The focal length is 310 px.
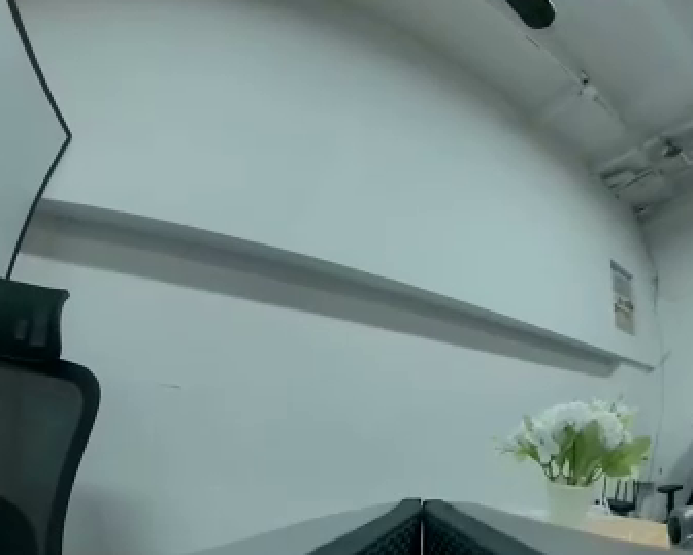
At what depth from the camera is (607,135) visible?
6.192 ft

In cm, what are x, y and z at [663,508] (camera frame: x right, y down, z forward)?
(233.2, 164.8, 113.0)

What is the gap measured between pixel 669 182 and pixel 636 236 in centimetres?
61.1

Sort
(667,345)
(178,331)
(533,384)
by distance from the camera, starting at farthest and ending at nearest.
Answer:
(667,345)
(533,384)
(178,331)

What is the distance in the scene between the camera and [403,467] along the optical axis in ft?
3.62

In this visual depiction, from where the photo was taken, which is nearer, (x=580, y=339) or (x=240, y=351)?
(x=240, y=351)

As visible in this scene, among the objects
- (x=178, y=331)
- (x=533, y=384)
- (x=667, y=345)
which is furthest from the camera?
(x=667, y=345)

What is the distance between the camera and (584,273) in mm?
1673

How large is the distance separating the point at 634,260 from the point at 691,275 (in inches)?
22.49

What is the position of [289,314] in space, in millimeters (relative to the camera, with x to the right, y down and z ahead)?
(-214, 135, 1183)

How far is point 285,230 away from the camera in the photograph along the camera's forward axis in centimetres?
112.3

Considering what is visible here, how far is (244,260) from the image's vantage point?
119.8cm

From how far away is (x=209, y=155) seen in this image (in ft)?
3.71

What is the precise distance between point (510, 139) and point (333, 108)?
1148 mm

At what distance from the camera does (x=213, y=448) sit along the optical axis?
37.69 inches

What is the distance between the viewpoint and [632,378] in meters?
1.69

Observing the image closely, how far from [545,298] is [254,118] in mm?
1613

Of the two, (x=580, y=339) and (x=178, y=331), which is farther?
(x=580, y=339)

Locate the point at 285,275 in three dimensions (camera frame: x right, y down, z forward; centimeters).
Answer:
(-23.3, -1.0, 122.7)

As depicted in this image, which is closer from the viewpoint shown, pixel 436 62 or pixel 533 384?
pixel 533 384

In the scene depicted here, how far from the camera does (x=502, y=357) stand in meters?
1.42

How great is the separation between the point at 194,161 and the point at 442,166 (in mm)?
1061

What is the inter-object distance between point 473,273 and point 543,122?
1513 millimetres
